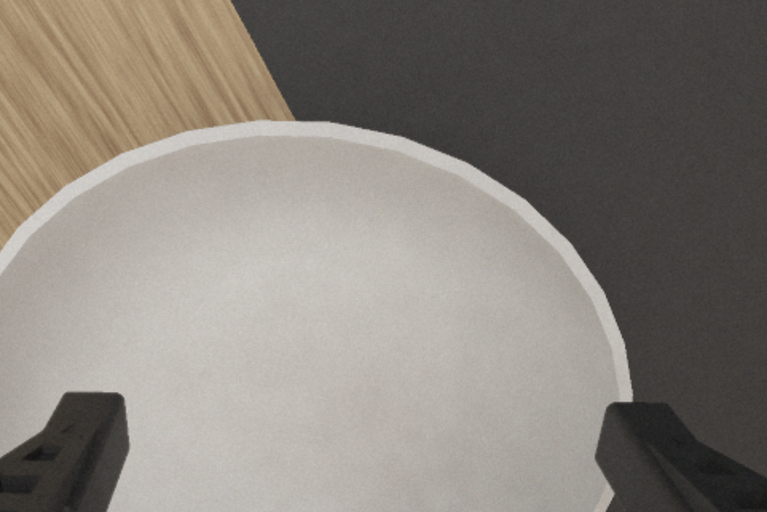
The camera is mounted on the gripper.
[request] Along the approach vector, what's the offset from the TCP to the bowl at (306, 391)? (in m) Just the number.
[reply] 0.102
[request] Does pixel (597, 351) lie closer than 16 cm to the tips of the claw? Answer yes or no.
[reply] yes
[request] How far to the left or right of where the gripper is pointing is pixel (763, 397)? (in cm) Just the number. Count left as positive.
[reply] -14.1
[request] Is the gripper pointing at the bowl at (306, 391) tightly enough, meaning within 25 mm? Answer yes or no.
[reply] no
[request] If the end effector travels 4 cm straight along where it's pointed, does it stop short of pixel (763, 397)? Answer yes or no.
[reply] yes
